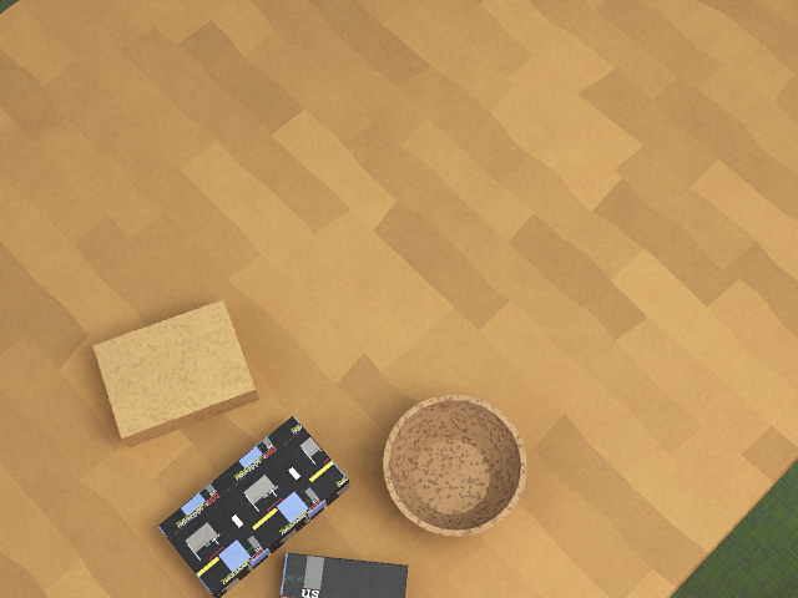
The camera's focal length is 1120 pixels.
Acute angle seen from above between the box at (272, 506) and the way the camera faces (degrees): 48 deg
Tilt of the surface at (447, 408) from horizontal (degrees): 72 deg
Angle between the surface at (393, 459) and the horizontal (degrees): 69 deg
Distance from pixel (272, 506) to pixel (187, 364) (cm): 12.7 centimetres
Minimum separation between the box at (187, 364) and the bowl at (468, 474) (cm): 11.1 centimetres
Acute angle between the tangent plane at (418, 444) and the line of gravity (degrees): 29 deg
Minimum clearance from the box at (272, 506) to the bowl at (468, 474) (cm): 3.1 centimetres
